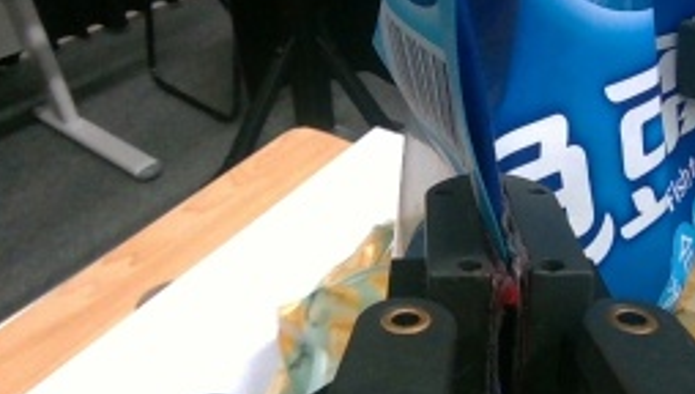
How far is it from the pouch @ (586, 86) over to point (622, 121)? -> 1.4 centimetres
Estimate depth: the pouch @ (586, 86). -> 12.5 centimetres
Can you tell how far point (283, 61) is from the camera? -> 150.6 centimetres
